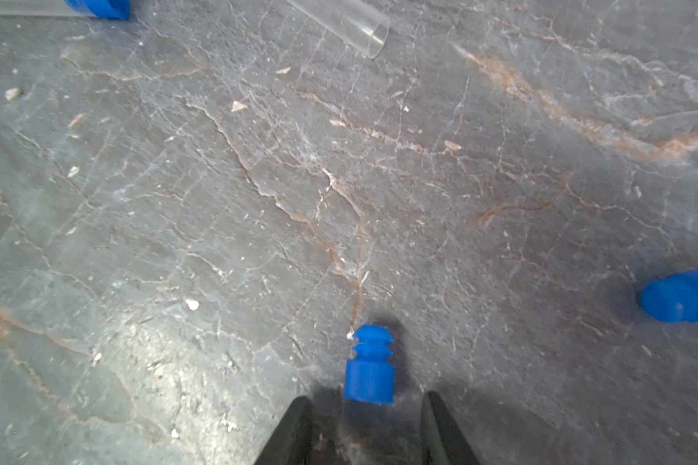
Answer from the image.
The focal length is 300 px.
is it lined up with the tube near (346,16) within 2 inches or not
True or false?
False.
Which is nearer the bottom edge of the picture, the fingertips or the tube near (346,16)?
The fingertips.
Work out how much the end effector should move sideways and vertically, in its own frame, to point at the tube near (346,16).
0.3 inches left, then 4.5 inches up.
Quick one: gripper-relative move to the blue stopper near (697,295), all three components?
4.3 inches right, then 1.2 inches up, then 0.8 inches forward.
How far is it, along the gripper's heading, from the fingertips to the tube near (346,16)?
4.0 inches.
